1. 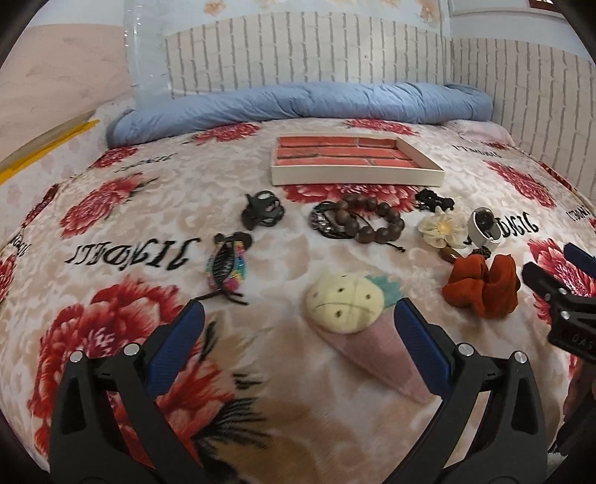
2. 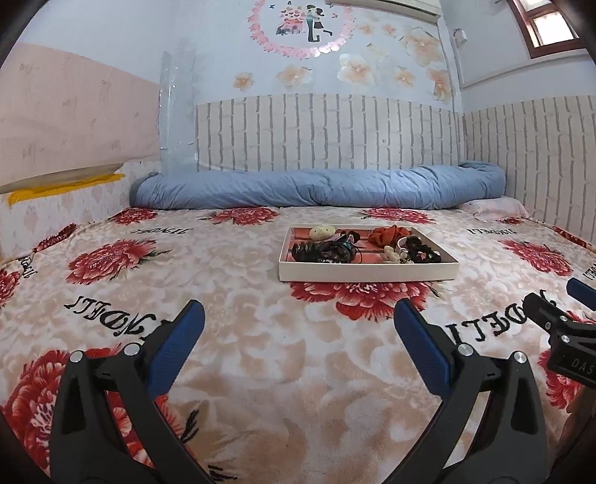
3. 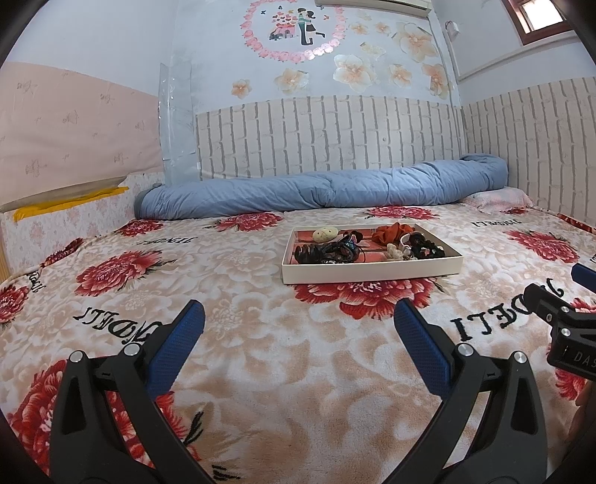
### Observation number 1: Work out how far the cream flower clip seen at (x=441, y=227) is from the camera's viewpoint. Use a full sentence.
The cream flower clip seen at (x=441, y=227) is at a depth of 9.6 inches.

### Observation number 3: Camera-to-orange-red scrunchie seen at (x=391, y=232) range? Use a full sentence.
Relative to the camera, the orange-red scrunchie seen at (x=391, y=232) sits at a depth of 19.5 inches.

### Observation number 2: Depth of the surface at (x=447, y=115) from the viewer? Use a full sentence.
Along the camera's viewing axis, the surface at (x=447, y=115) is 46.1 inches out.

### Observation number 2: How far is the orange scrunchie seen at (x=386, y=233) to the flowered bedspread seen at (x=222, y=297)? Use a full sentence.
The orange scrunchie seen at (x=386, y=233) and the flowered bedspread seen at (x=222, y=297) are 14.7 inches apart.

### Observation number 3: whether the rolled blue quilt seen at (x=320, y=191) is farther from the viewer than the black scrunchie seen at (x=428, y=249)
Yes.

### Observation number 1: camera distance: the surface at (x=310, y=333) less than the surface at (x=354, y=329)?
No.

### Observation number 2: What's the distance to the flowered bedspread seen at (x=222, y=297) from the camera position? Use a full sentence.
The flowered bedspread seen at (x=222, y=297) sits 12.5 inches from the camera.

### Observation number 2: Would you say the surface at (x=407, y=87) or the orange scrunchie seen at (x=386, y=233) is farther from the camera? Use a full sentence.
As for the surface at (x=407, y=87) and the orange scrunchie seen at (x=386, y=233), the farther away is the surface at (x=407, y=87).

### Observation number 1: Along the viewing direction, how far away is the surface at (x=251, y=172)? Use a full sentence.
The surface at (x=251, y=172) appears at a camera distance of 16.9 inches.

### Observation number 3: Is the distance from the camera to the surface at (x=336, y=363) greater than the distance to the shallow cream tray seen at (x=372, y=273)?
No.

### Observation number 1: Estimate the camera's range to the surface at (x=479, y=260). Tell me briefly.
The depth of the surface at (x=479, y=260) is 6.6 inches.

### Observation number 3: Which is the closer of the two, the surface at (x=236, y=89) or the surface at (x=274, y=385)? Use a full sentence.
The nearer to the camera, of the surface at (x=236, y=89) and the surface at (x=274, y=385), is the surface at (x=274, y=385).

